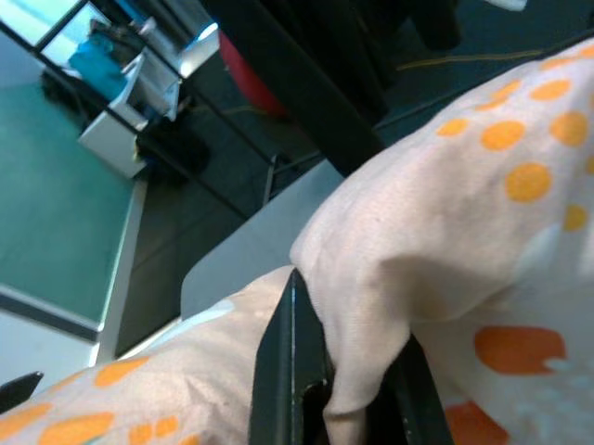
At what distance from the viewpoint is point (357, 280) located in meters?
0.063

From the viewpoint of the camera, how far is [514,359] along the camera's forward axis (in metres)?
0.088

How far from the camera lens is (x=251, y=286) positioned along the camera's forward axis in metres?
0.138

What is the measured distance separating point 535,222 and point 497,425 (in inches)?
2.45

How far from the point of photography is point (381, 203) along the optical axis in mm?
65

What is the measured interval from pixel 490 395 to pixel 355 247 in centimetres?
6.0

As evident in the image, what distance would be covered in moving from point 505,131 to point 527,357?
5.5 cm

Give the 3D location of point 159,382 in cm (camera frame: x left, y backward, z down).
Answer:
(3.2, -8.7, 3.8)

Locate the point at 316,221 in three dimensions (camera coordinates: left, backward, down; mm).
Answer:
(-5, -98, 1)

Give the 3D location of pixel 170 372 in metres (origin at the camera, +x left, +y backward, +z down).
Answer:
(0.030, -0.089, 0.037)

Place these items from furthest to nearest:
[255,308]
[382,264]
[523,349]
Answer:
[255,308]
[523,349]
[382,264]

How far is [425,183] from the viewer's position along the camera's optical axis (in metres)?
0.063

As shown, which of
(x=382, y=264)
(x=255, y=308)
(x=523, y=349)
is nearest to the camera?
(x=382, y=264)

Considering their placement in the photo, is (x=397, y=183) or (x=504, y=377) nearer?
(x=397, y=183)

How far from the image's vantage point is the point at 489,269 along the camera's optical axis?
6.4cm

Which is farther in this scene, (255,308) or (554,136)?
(255,308)

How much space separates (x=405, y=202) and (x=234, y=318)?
0.074m

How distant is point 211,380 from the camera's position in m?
0.086

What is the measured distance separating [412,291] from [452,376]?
0.127 feet

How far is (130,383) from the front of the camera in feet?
0.293

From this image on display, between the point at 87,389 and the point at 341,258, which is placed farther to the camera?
the point at 87,389

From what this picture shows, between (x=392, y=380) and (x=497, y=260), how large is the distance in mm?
27

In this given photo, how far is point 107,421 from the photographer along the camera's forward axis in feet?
0.271
